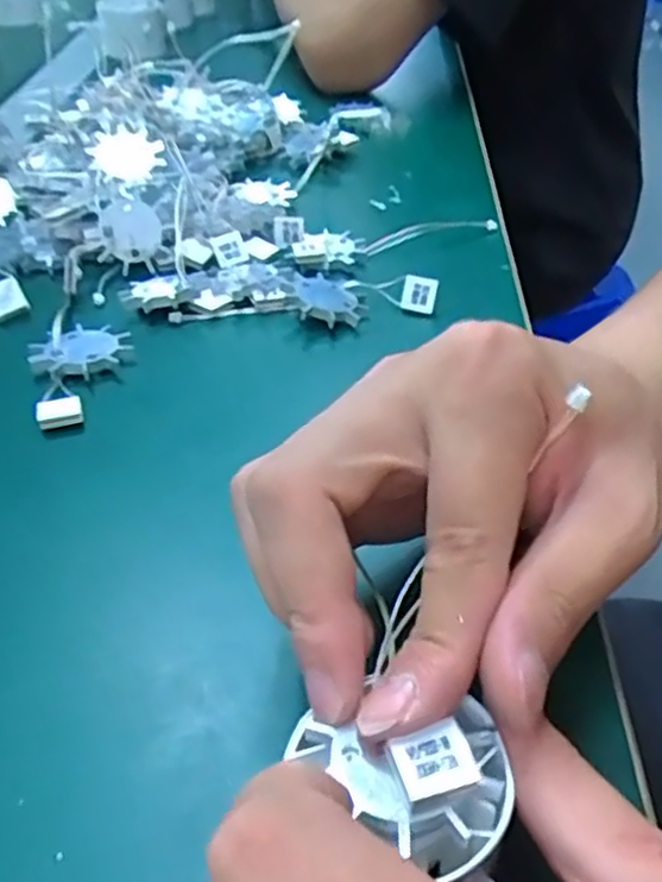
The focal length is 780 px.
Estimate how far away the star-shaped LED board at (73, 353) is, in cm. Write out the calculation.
Edge pixels: (28, 352), (132, 352)
True span ≈ 4.4 cm
Span in pixels = 132 - 28 = 104 px
Distance = focal length · true span / span in pixels = 780 · 4.4 / 104 = 33.0 cm
